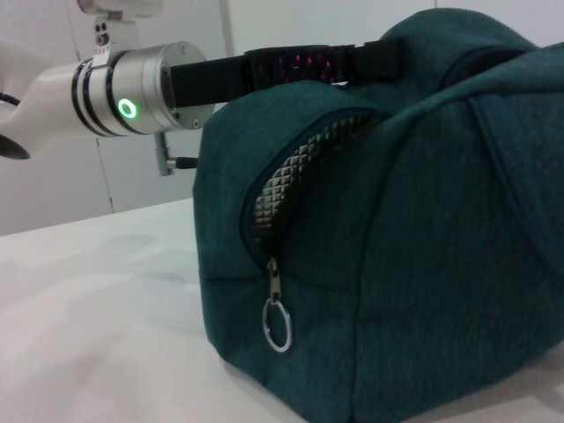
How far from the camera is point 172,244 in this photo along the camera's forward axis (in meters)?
0.587

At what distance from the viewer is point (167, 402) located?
33.5cm

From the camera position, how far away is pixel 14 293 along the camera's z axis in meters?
0.501

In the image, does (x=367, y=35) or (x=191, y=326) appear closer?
(x=191, y=326)

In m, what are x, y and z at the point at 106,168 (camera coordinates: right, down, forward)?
(-0.429, -0.106, 1.264)

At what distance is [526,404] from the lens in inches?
12.23

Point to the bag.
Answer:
(422, 248)

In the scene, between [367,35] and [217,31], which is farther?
[217,31]

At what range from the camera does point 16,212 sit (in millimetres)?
1247

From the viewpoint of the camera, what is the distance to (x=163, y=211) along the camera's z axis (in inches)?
27.10

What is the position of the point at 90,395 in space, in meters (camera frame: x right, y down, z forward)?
(-0.128, 0.118, 0.349)

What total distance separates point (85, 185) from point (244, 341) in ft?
3.453

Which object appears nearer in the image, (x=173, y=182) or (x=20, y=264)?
(x=20, y=264)

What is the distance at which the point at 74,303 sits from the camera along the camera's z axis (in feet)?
1.547

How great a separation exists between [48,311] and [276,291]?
26.0 cm

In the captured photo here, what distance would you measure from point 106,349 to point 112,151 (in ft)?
3.055

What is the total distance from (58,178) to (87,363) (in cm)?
96.2

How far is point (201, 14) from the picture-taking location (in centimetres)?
121.2
